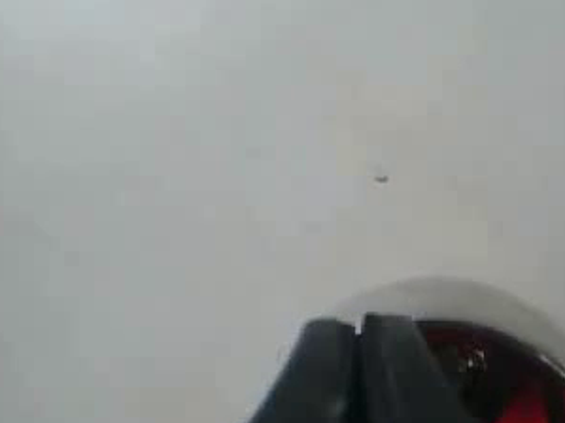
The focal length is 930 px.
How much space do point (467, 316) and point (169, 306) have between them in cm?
7.6

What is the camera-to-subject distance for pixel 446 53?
0.766 feet

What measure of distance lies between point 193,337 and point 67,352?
0.109 ft

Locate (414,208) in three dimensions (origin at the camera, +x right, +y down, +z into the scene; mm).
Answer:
(33, -1, 234)

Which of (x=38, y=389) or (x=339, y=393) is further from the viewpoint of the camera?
(x=38, y=389)

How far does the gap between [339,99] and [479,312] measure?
64 mm

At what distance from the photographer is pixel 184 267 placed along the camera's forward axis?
0.803 feet

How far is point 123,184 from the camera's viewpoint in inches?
9.79

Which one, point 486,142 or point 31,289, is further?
point 31,289

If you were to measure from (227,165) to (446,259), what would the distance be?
0.06 meters

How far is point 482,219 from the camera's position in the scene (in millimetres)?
231

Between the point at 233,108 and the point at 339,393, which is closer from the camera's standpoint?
the point at 339,393

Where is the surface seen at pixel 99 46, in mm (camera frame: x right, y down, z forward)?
(-49, -44, 251)

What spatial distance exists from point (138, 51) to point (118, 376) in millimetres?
84

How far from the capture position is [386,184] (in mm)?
235

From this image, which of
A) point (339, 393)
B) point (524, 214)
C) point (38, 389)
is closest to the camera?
point (339, 393)

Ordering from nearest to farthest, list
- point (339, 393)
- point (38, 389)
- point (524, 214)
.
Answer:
point (339, 393)
point (524, 214)
point (38, 389)

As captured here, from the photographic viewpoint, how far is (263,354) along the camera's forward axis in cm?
24.0

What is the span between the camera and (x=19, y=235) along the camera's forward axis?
0.832ft

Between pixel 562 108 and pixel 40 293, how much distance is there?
0.467ft

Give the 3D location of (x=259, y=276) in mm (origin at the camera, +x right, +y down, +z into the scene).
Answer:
(-6, 17, 241)

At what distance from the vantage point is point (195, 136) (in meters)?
0.24

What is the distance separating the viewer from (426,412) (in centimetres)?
9.2
